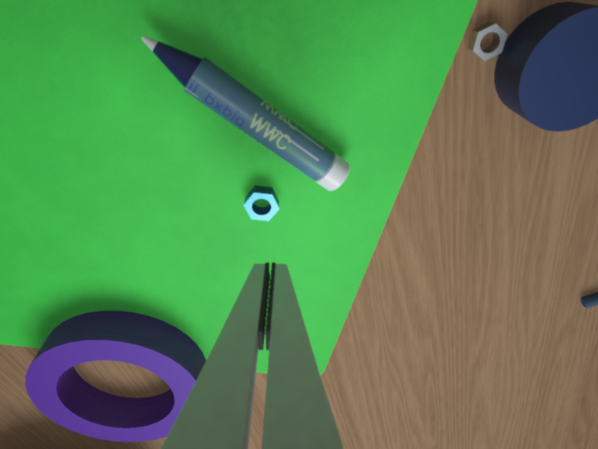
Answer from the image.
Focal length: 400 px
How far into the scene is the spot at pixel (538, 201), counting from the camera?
22.4 cm.
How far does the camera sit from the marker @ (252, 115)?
17.3 cm.
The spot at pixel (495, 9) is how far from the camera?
16.9 cm.
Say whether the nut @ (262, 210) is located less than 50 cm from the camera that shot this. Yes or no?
Yes.
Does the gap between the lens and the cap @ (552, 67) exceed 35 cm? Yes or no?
No.
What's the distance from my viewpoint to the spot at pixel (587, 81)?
16.5 cm.
